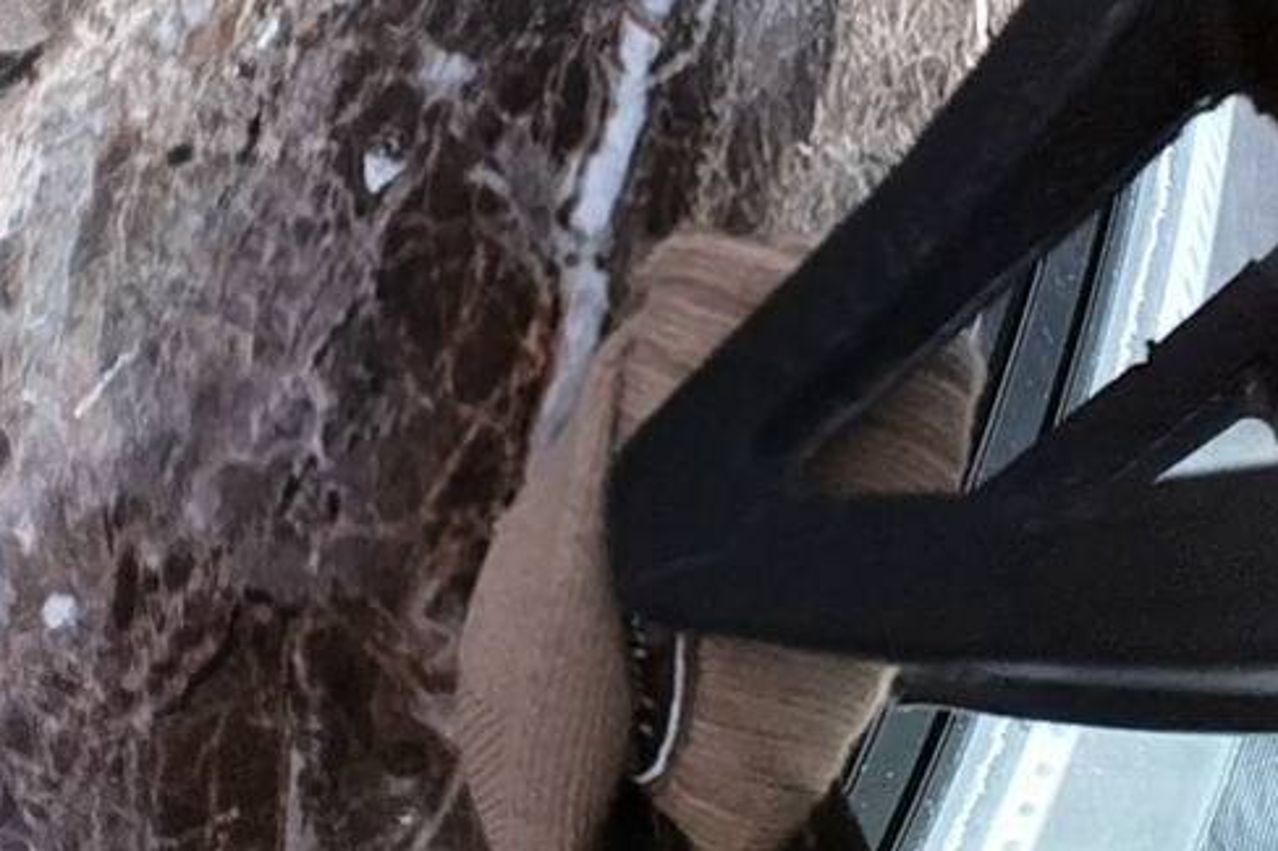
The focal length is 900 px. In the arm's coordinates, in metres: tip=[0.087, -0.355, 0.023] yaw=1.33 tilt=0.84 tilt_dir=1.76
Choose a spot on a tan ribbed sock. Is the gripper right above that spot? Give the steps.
Tan ribbed sock: at (773, 718)
Where the gripper would land: (637, 735)
Offset right in the picture ≈ -0.010 m (measured in the arm's xy plane; from this camera angle, the point appears right of the landing spot)
Offset up in the picture ≈ 0.019 m
Picture right, in the arm's axes = (cos(yaw), sin(yaw)) = (cos(1.33), sin(1.33)) = (0.238, 0.971)
Picture up, in the arm's axes = (-sin(yaw), cos(yaw)) = (-0.971, 0.238)
Move = offset right · picture right + offset up · picture up = -0.010 · (0.238, 0.971) + 0.019 · (-0.971, 0.238) = (-0.021, -0.005) m
New position = tip + move = (0.087, -0.355) + (-0.021, -0.005) = (0.066, -0.360) m
Distance to move = √((-0.021)² + (-0.005)²) = 0.022 m
Lined up (within 0.02 m)? 0.022 ≥ 0.02, so no
